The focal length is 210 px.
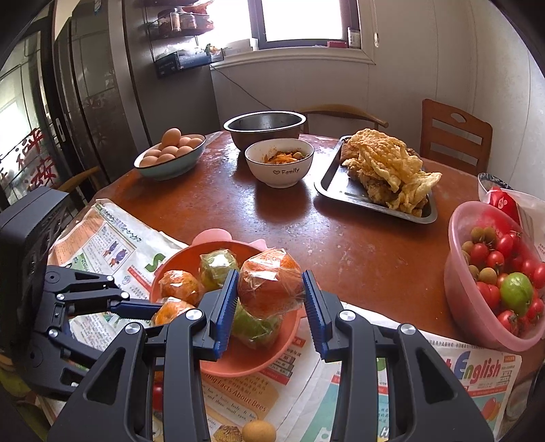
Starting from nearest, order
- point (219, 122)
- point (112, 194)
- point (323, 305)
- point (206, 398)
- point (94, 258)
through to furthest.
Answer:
point (323, 305) < point (206, 398) < point (94, 258) < point (112, 194) < point (219, 122)

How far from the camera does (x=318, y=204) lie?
0.308m

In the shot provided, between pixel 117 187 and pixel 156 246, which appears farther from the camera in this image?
pixel 117 187

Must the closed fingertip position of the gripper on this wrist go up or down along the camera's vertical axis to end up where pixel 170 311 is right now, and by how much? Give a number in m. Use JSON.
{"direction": "down", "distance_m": 0.032}

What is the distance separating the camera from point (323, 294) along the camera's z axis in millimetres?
94

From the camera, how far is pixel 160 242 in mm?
266

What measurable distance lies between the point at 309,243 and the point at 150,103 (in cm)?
88.4

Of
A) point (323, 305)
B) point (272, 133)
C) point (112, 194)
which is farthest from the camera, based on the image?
point (112, 194)

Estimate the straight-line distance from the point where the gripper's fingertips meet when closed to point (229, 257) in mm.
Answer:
81

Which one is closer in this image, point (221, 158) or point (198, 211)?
point (198, 211)

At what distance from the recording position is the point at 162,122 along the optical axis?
2.547 feet

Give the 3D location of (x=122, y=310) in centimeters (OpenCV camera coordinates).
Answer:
(-12.4, 7.2, 13.2)

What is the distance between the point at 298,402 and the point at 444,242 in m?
0.276

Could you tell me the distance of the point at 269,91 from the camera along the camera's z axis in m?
0.988

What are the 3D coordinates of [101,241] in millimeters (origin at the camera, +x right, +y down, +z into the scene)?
(-305, 30, 287)

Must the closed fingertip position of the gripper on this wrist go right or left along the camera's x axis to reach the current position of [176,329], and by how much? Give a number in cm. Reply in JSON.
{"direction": "left", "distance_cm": 3.7}

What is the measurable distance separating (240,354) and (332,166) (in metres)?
0.339

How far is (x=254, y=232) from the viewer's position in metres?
0.278

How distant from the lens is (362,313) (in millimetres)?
176

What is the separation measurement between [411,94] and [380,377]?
1176mm

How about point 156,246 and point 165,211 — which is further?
point 165,211

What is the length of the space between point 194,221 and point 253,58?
3.482 ft

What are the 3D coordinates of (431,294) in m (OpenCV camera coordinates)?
(0.183, 0.080, 0.176)

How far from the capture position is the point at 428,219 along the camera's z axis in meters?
0.236

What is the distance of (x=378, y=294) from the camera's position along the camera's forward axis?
0.627ft

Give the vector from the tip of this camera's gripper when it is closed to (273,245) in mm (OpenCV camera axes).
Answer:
(2, -10, 129)

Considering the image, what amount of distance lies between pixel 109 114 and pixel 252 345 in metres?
1.004
